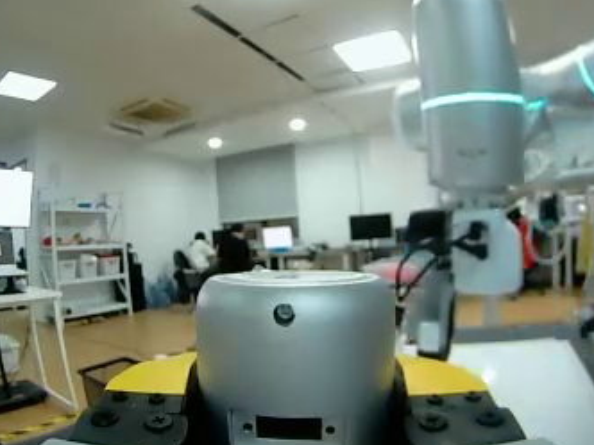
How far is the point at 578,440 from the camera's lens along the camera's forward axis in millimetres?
267

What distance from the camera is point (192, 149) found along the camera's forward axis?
5.796 meters

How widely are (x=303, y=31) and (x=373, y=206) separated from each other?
303.2 cm

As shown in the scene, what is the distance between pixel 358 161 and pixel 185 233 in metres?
3.002

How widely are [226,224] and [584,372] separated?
19.630 ft

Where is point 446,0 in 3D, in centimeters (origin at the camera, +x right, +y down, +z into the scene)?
(13.0, -19.0, 26.9)

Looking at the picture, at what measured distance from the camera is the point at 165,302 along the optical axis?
5.506m

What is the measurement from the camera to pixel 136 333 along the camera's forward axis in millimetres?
3776

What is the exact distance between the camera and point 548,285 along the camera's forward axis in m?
4.071

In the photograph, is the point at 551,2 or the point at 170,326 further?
the point at 170,326

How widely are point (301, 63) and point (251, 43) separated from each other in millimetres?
637

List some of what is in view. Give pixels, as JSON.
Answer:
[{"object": "silver inspection probe", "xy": [296, 433]}]

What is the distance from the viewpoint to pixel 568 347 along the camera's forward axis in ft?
1.716

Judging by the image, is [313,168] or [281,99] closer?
[281,99]

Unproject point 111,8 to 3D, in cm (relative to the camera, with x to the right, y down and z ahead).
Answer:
(-134.1, -150.7, 215.9)

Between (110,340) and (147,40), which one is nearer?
(147,40)

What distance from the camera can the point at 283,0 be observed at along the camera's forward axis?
7.801ft

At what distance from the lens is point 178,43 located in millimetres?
2829
